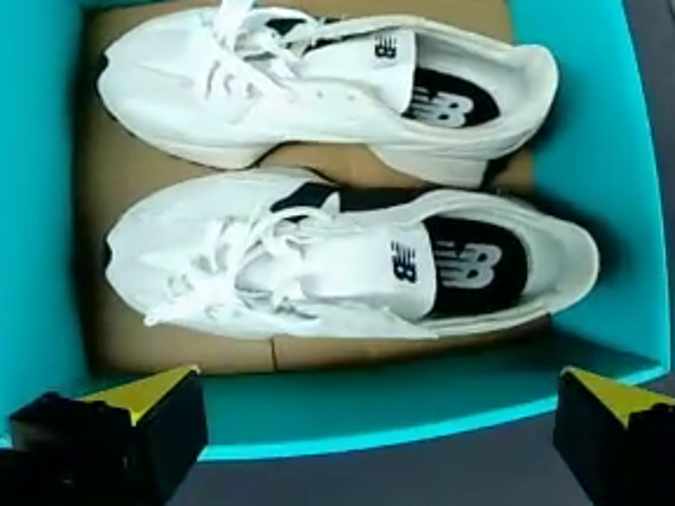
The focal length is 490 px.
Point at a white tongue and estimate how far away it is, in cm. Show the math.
Pixel: (376, 59)
Edges: (301, 70), (413, 70)
Size in the image = 413 - 301 = 112 px
Physical size ≈ 6.0 cm
Distance = focal length * physical size / size in the image = 490 * 6.0 / 112 = 26.2 cm
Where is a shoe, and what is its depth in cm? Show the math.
Pixel: (249, 254)
Edges: (352, 190), (352, 336)
Size in the image = 336 - 190 = 146 px
Physical size ≈ 7.8 cm
Distance = focal length * physical size / size in the image = 490 * 7.8 / 146 = 26.2 cm
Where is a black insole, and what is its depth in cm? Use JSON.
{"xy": [479, 254], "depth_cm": 30.8}
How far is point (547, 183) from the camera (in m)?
0.356
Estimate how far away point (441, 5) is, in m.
0.375
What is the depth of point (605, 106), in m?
0.276
